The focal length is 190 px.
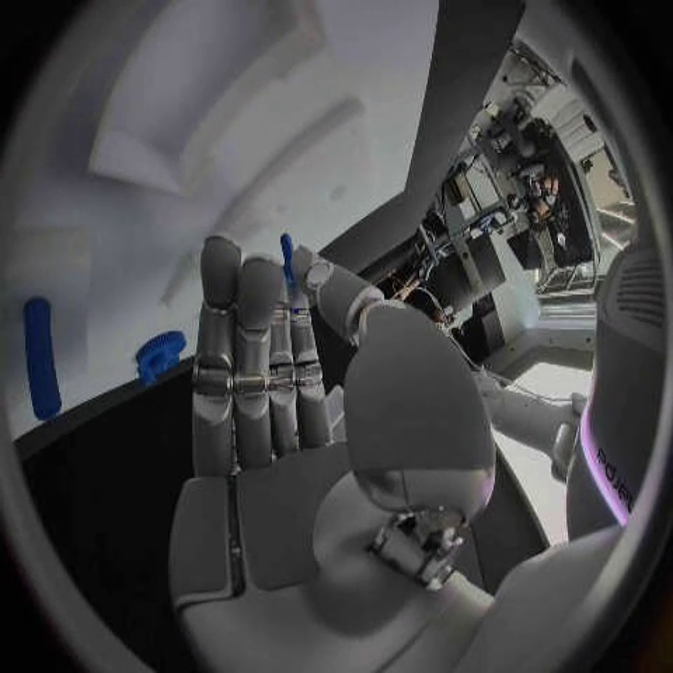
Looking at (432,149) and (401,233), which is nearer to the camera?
(432,149)

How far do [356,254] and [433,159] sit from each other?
0.795 ft

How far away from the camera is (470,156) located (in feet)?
2.471

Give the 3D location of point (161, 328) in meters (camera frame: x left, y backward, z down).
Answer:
(0.171, -0.145, -0.006)

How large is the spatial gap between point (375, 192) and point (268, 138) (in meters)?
0.142

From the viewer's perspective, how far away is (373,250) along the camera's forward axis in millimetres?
458

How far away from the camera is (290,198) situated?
11.6cm

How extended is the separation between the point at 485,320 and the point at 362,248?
11.688 ft

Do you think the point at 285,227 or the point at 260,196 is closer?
the point at 260,196

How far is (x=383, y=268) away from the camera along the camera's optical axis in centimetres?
130.2

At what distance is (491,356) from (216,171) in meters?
3.851

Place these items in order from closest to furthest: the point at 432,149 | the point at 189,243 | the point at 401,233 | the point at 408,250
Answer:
the point at 189,243
the point at 432,149
the point at 401,233
the point at 408,250

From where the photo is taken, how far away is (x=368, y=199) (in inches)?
7.29

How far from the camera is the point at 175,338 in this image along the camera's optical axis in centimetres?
16.6

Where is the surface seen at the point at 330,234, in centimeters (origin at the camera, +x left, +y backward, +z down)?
(0.1, -21.9, -9.9)

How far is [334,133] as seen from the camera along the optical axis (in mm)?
83

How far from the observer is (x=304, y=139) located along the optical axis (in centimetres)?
7.8

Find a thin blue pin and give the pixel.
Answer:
[286, 257]
